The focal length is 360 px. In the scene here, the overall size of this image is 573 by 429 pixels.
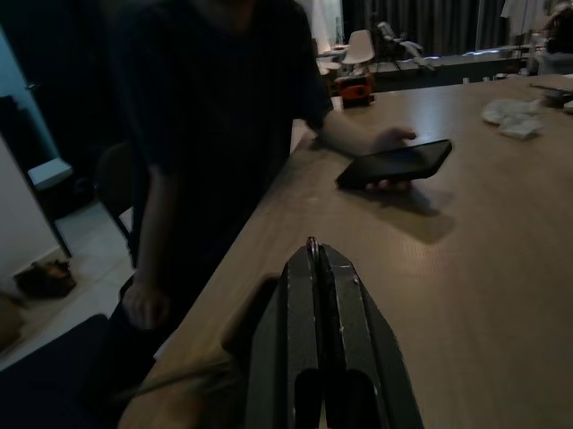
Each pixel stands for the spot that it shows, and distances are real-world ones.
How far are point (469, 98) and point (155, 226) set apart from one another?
31.44 inches

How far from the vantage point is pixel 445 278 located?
33.8 cm

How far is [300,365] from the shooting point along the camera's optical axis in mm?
65

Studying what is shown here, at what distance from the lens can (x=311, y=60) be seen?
70.7 centimetres

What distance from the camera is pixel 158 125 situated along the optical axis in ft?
1.82

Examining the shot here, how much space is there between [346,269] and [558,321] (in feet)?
0.92

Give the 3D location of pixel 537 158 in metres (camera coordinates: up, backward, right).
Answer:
(0.090, -0.538, 0.378)

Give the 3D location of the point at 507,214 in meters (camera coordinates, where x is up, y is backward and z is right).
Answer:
(0.005, -0.419, 0.258)

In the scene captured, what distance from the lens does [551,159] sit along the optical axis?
1.734 feet

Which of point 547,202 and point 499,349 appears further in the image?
point 547,202

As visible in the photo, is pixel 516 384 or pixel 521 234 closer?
pixel 516 384

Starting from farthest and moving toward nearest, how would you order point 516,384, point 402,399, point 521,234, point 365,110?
1. point 365,110
2. point 521,234
3. point 516,384
4. point 402,399

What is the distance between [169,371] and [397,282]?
0.707ft

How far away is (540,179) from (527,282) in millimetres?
235

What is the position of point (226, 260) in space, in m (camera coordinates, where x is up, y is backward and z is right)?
(-0.049, -0.413, -0.069)

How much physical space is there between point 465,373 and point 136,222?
24.50 inches

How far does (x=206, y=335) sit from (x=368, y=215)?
0.832 ft

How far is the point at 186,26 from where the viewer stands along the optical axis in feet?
1.75

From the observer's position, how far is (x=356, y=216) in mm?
466

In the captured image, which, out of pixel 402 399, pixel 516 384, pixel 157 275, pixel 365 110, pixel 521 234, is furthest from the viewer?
pixel 365 110

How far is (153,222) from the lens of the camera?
65.1 cm

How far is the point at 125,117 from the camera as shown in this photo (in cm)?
58.1
